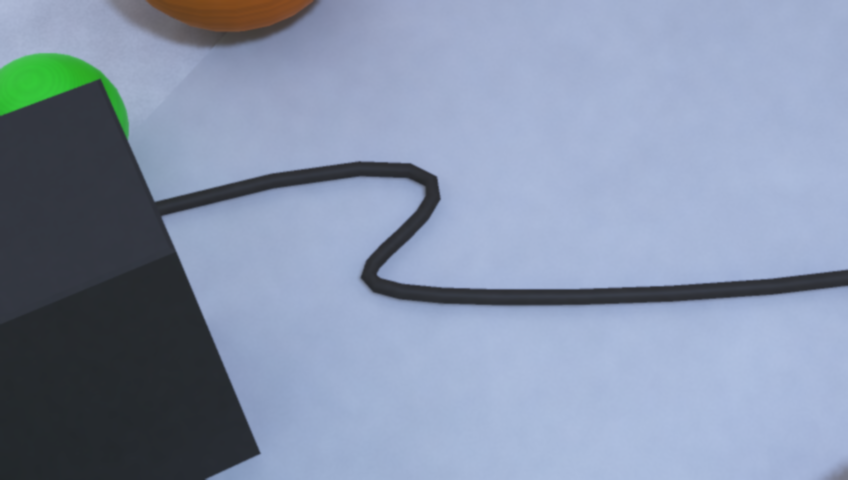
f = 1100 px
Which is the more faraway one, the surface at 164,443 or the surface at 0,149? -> surface at 164,443
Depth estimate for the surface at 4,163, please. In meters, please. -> 0.194
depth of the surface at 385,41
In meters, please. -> 0.337
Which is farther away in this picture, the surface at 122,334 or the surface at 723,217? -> surface at 723,217
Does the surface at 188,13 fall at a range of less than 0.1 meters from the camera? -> Nope.
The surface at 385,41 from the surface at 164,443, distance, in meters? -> 0.149
